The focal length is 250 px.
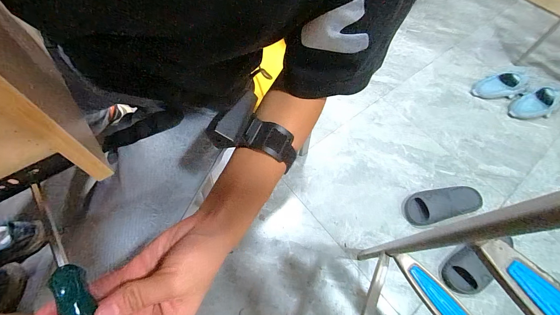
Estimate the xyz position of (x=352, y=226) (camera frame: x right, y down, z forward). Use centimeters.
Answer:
(23.7, 22.6, 82.8)

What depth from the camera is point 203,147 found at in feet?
1.275

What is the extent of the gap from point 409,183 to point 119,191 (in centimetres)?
89.5

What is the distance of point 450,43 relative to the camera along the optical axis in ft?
4.202

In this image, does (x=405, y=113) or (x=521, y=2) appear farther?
(x=521, y=2)

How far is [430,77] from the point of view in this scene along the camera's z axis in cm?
119.1

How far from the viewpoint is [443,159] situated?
973 millimetres

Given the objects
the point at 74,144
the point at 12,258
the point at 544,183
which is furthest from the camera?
the point at 544,183

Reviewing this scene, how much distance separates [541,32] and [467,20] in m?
0.337

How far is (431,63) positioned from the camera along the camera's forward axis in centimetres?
120.3

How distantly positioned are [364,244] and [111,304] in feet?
2.465

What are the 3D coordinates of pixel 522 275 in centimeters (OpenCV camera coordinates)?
(27.8, 13.5, 28.9)

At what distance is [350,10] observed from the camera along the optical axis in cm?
21.0

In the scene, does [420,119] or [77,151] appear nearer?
[77,151]

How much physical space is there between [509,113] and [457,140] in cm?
29.4

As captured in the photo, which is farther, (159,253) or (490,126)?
(490,126)

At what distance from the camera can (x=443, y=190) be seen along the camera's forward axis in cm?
85.1

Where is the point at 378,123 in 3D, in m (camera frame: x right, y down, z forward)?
(0.409, -0.142, 1.042)

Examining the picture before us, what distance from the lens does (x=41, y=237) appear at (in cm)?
73.5

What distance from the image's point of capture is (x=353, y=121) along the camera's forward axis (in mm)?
1032

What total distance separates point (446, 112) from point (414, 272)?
2.746ft

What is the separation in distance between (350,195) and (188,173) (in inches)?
25.07

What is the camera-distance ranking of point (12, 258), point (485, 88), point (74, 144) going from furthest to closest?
point (485, 88) → point (12, 258) → point (74, 144)
